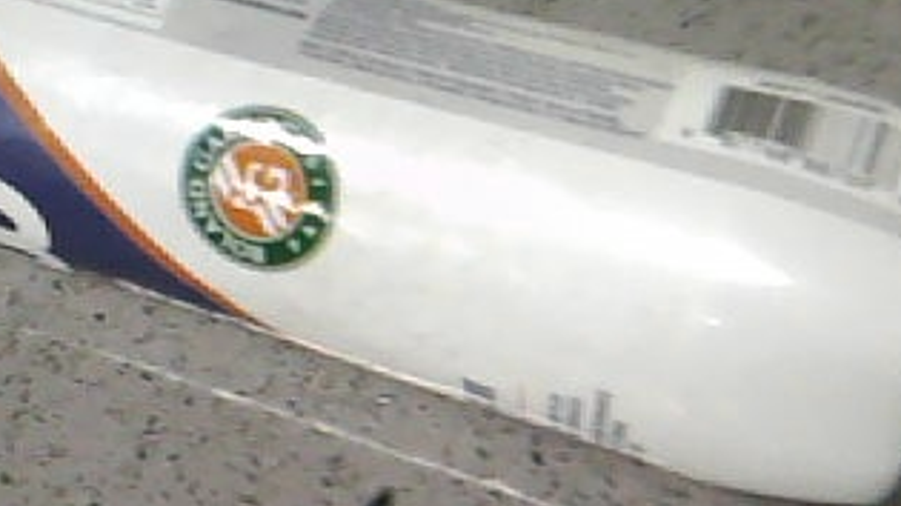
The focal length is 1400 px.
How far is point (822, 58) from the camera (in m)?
0.315
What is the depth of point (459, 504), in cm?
29.0
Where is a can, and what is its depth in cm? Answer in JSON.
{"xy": [687, 261], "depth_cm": 21.6}
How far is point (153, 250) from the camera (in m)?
0.252
